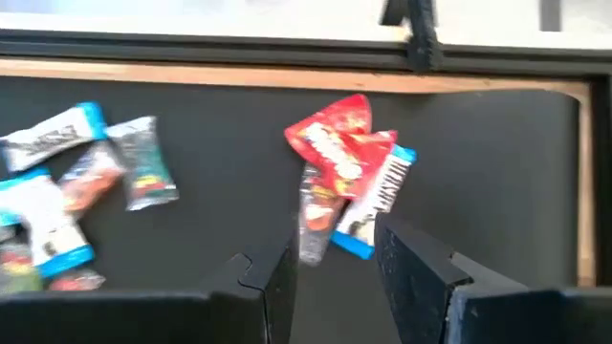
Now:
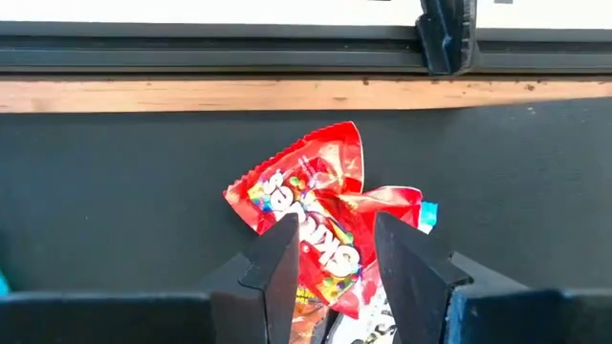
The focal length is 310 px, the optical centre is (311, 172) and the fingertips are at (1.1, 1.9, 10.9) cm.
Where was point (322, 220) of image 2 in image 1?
[340, 147]
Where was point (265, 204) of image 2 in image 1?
[307, 138]
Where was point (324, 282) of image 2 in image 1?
[337, 180]
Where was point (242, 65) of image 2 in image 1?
[300, 61]
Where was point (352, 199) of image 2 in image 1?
[359, 137]
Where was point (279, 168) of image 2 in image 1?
[318, 118]
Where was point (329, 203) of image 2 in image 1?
[345, 138]
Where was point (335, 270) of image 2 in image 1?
[344, 175]
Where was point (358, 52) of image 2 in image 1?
[366, 55]
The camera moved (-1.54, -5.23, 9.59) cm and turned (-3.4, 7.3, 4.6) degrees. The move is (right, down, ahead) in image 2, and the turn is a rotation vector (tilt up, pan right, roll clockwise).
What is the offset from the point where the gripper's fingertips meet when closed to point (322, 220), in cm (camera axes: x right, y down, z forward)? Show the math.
Same point in image 1: (340, 147)
Lens distortion: small
Corrected for the turn = (340, 147) rotated by (3.4, -7.3, -4.6) degrees = (298, 128)
Parallax in y = 128 - 220 = -92 px
Pixels from centre = 128 - 172 = -44 px
Depth = (focal length · move down - pixels from centre · move ahead) / parallax = (310 · (-5.23) - (-44) · 9.59) / (-92) = (-1621.3 - (-421.96)) / (-92) = -1199.34 / (-92) = 13.0 cm
Right of the camera = (x - centre x) · depth / focal length = (322 - 311) · 13.0 / 310 = 0.5 cm
Down from the camera = (y - centre y) · depth / focal length = (220 - 172) · 13.0 / 310 = 2.0 cm
From the fingertips = (right, down, depth) - fingertips = (0.5, 2.0, 13.0) - (1.1, 1.9, 10.9) = (-0.6, 0.1, 2.1) cm
Would the fingertips close on that exact spot? no
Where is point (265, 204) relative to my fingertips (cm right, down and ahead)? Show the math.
Same point in image 1: (307, 138)
Lens distortion: small
Corrected for the turn = (307, 138) rotated by (3.4, -7.3, -4.6) degrees = (264, 121)
Parallax in y = 121 - 204 = -83 px
Pixels from centre = 121 - 172 = -51 px
Depth = (focal length · move down - pixels from centre · move ahead) / parallax = (310 · (-5.23) - (-51) · 9.59) / (-83) = (-1621.3 - (-489.09)) / (-83) = -1132.21 / (-83) = 13.6 cm
Right of the camera = (x - centre x) · depth / focal length = (265 - 311) · 13.6 / 310 = -2.0 cm
Down from the camera = (y - centre y) · depth / focal length = (204 - 172) · 13.6 / 310 = 1.4 cm
From the fingertips = (right, down, depth) - fingertips = (-2.0, 1.4, 13.6) - (1.1, 1.9, 10.9) = (-3.1, -0.5, 2.7) cm
Would the fingertips close on that exact spot? no
